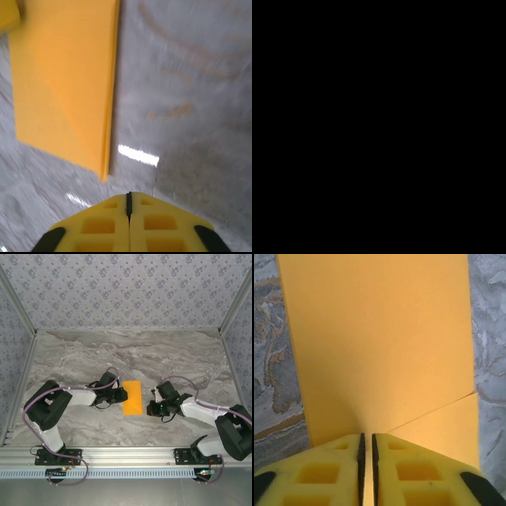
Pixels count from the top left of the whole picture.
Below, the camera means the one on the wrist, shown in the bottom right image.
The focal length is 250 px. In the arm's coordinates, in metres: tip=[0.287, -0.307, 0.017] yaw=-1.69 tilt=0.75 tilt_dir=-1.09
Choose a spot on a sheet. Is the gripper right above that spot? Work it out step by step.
Sheet: pixel (374, 315)
Spot straight below the gripper: (361, 444)
Offset right in the picture: about 0.004 m
Offset up in the picture: about 0.050 m
Picture right, in the arm's axes = (cos(yaw), sin(yaw)) = (cos(-1.69), sin(-1.69)) = (-0.119, -0.993)
Picture up, in the arm's axes = (-sin(yaw), cos(yaw)) = (0.993, -0.119)
Move = offset right * picture right + offset up * picture up = 0.004 * (-0.119, -0.993) + 0.050 * (0.993, -0.119) = (0.049, -0.010) m
Goal = tip + move = (0.287, -0.307) + (0.049, -0.010) = (0.336, -0.317) m
Length of the move = sqrt(0.049^2 + (-0.010)^2) = 0.050 m
Lined up (within 0.02 m)? 0.050 >= 0.02, so no
